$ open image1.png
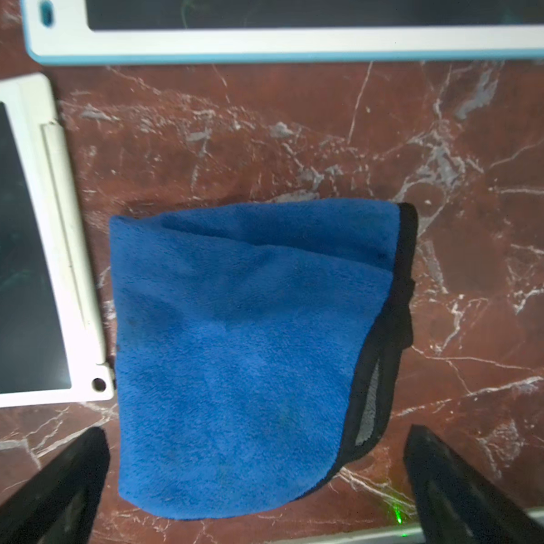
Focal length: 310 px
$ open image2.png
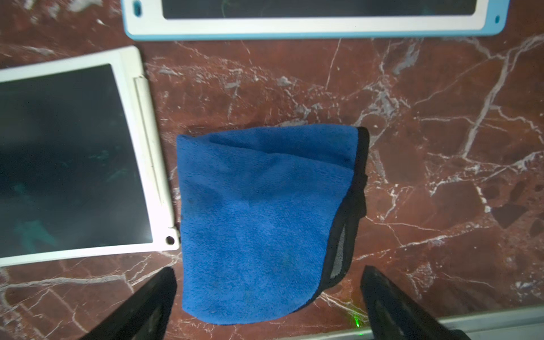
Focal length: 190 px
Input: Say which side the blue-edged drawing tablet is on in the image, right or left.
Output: Left
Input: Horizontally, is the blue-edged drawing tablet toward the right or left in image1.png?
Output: Left
